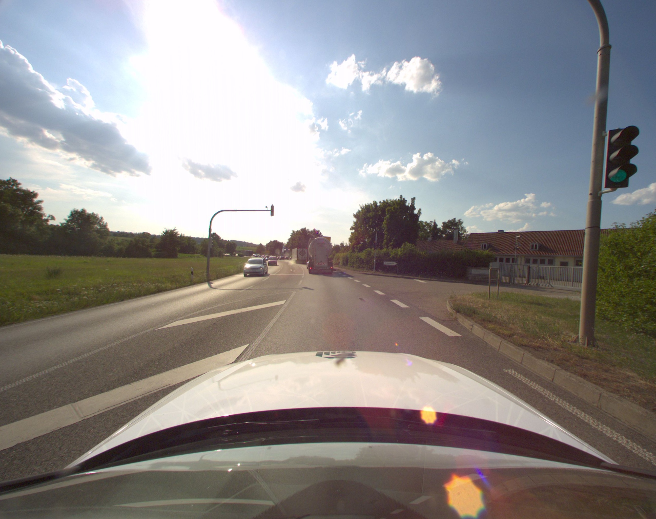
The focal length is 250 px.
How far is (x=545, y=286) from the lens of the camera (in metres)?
23.0

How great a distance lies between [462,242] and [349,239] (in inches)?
1279

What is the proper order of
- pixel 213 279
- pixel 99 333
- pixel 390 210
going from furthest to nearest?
pixel 390 210 > pixel 213 279 > pixel 99 333

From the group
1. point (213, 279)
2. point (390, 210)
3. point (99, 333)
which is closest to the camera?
point (99, 333)

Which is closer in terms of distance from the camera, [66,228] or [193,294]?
[193,294]

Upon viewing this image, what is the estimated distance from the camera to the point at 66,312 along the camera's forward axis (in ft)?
25.0

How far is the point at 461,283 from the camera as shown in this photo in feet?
66.1

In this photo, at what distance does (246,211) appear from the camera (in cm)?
2025

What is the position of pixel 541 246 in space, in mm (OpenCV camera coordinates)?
(37210, -1940, 43610)

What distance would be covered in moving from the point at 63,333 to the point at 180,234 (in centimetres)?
8562

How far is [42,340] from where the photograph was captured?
4.81 meters

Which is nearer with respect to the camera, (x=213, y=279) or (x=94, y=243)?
(x=213, y=279)

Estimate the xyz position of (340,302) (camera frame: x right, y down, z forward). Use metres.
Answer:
(0.26, 1.54, 8.59)

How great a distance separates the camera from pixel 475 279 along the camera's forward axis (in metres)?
23.5

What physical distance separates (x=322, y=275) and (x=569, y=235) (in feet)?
155

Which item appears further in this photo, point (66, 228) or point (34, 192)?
point (66, 228)

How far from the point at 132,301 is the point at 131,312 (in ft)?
8.28

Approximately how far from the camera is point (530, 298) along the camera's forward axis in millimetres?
10068

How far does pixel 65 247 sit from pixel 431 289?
62.5m

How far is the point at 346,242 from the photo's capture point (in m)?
50.4

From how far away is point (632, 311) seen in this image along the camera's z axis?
4954 mm

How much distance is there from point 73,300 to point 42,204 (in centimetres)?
5903

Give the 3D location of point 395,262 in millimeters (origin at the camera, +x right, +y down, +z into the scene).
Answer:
(6788, 520, 26468)
